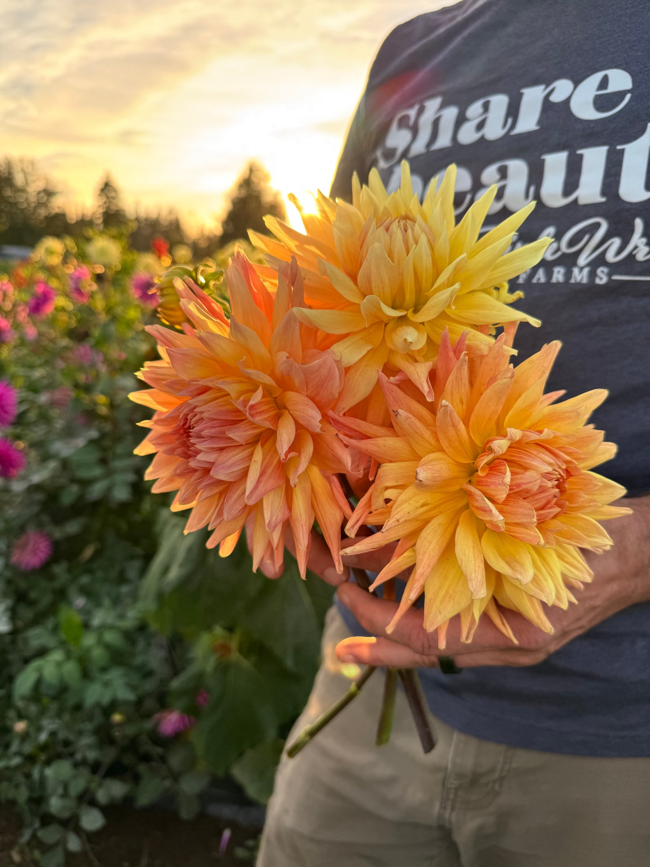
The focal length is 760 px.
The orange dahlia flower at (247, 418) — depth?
I'd say 39.7 centimeters.
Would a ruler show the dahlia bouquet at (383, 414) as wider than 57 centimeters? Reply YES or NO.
NO
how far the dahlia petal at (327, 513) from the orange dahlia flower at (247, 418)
The distance is about 6.6 centimeters.
